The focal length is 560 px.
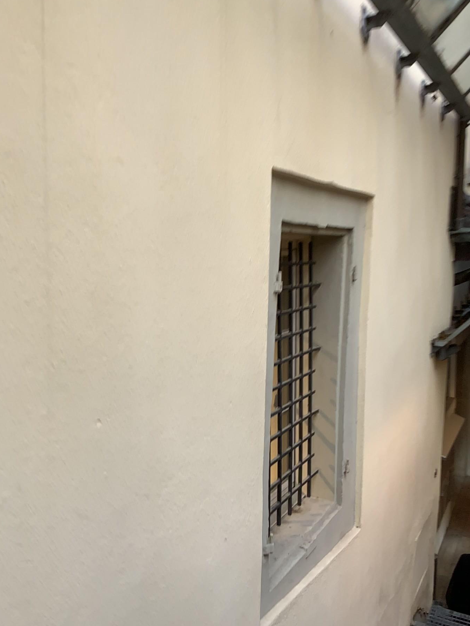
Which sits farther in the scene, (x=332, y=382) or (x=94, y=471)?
(x=332, y=382)

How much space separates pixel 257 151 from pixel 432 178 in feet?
9.02

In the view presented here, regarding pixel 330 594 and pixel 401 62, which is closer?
pixel 330 594

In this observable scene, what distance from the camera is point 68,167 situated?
3.40 feet

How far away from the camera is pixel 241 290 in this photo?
1.66 m

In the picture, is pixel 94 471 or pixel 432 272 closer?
pixel 94 471

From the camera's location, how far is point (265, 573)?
214cm

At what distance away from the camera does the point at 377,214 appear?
286 centimetres

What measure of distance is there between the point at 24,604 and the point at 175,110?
3.55 feet

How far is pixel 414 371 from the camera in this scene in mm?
3839

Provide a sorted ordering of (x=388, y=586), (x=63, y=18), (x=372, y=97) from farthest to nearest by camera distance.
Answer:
(x=388, y=586) > (x=372, y=97) > (x=63, y=18)

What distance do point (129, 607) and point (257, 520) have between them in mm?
665

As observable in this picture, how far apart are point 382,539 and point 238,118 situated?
2.88 meters

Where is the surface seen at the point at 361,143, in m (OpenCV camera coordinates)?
(0.58, -0.77, 2.56)

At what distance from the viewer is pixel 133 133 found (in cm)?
119

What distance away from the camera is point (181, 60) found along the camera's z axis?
4.31 feet

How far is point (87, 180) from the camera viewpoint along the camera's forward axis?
108 centimetres

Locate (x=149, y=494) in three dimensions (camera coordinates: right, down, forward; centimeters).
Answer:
(-20, 44, 134)

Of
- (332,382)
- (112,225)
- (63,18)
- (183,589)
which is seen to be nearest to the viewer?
(63,18)

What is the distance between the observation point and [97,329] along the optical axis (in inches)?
44.5

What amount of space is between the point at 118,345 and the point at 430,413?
146 inches

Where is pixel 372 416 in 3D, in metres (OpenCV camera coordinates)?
(0.75, 0.57, 3.06)

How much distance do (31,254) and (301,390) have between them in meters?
1.84
